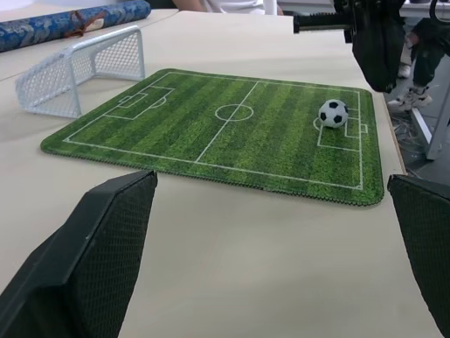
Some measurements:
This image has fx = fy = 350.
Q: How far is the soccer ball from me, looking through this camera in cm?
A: roughly 26.6 centimetres
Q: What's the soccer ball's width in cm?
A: roughly 2.3 centimetres
